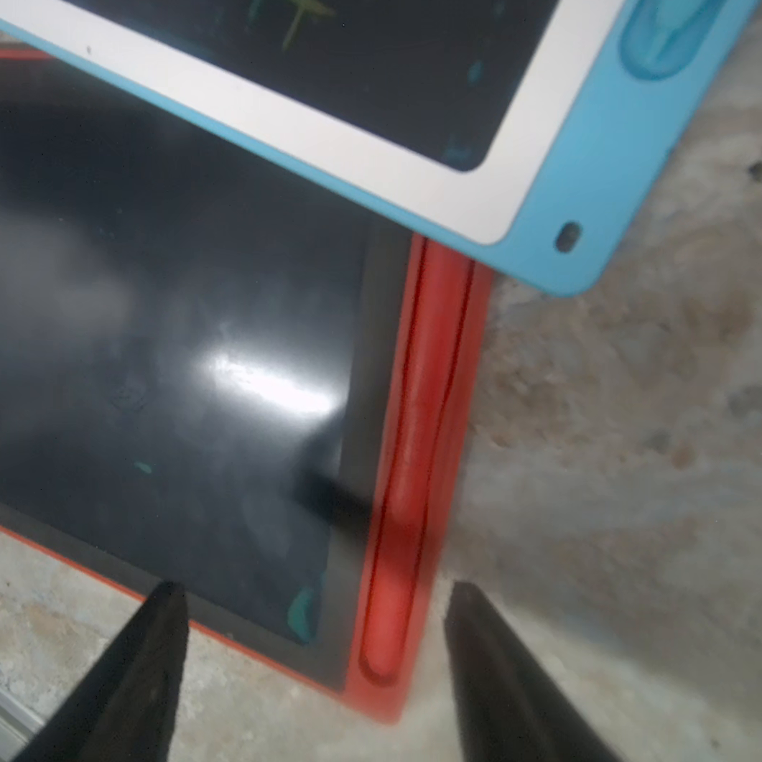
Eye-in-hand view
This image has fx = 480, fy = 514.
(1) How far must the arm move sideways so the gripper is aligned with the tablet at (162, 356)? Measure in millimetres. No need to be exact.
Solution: 42 millimetres to the left
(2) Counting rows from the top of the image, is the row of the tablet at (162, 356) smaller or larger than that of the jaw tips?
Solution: smaller
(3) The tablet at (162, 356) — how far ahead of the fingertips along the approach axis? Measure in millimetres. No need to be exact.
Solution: 44 millimetres
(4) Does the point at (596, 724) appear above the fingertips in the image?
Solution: no
